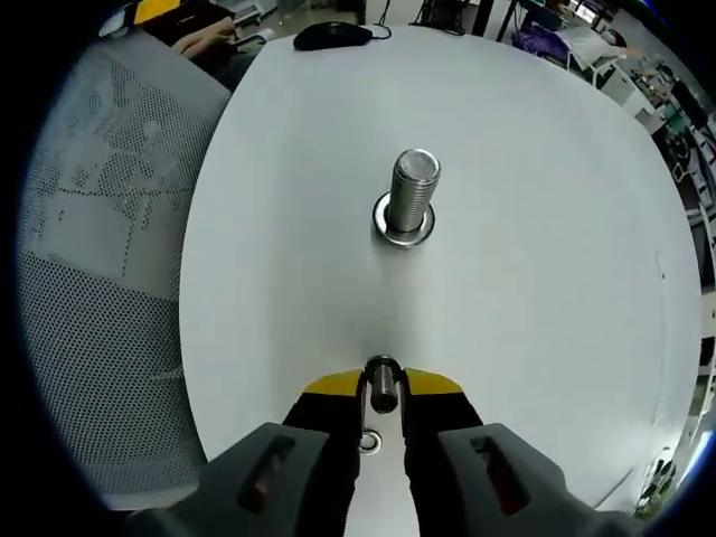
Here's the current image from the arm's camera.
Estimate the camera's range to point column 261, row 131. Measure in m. 0.177 meters
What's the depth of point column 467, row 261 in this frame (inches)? 5.8 inches
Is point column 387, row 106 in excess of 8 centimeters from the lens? Yep
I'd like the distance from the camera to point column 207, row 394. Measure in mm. 125 millimeters
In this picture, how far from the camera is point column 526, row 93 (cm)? 20.2 centimeters
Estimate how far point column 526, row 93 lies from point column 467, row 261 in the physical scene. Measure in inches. 10.9 inches
